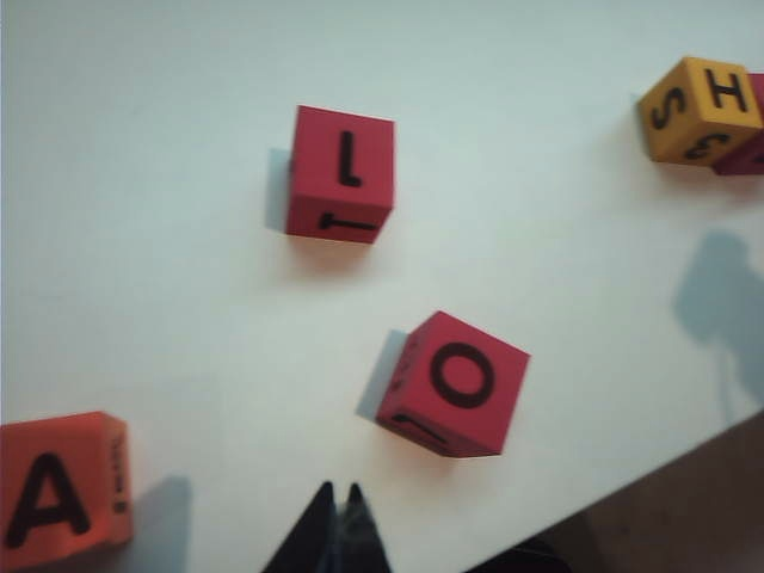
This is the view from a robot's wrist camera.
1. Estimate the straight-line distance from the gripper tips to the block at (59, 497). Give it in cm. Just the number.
15.3
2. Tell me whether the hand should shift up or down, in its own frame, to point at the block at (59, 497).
down
